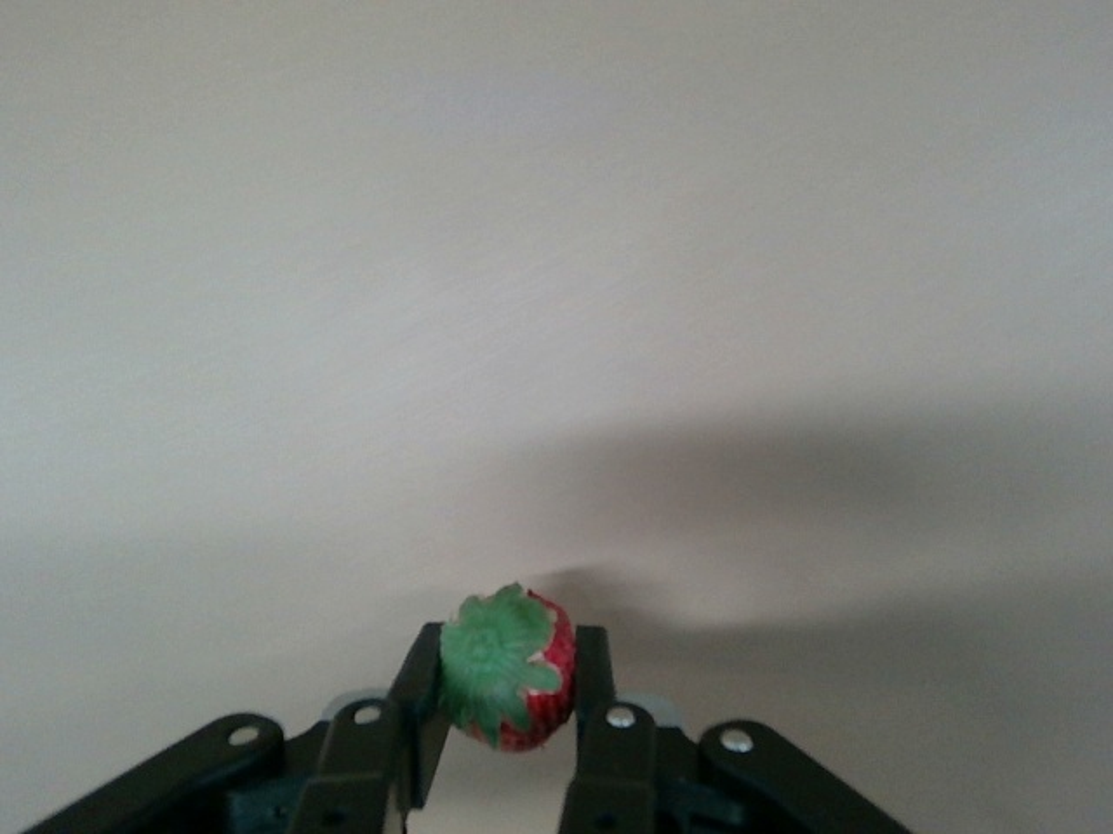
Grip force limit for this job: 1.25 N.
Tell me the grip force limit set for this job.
The grip force limit is 1.25 N.

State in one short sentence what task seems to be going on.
The gripper seems to be picking up or placing a strawberry.

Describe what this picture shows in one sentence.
A black two-fingered gripper holds a red strawberry with a green leafy top over a plain, pale surface with soft shadows.

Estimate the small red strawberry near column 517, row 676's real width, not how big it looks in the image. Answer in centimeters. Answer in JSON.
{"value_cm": 2.8}

